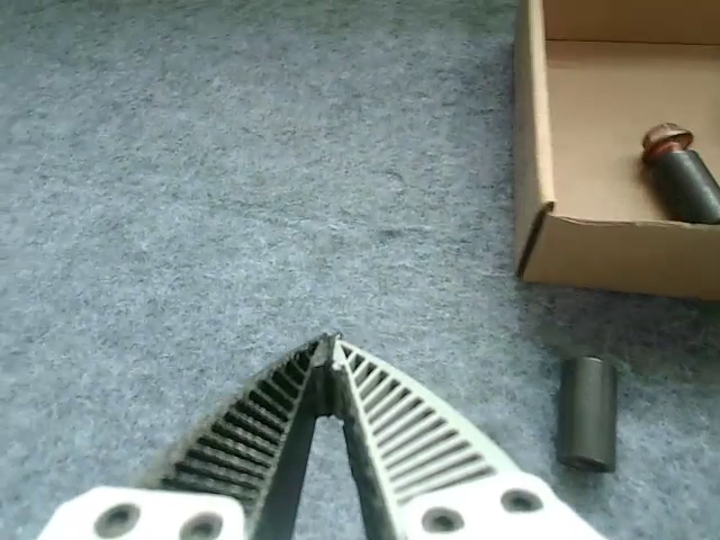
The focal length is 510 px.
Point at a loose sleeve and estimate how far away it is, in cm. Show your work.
Location: (587, 411)
Endpoints: (585, 470), (588, 355)
Size in pixels = sqrt((588 - 585)^2 + (470 - 355)^2) = 115 px
True size: about 3.7 cm
Depth = focal length * true size / size in pixels = 510 * 3.7 / 115 = 16.4 cm
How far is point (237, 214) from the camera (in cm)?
24.3
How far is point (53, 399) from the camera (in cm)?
20.6
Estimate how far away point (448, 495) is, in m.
0.077
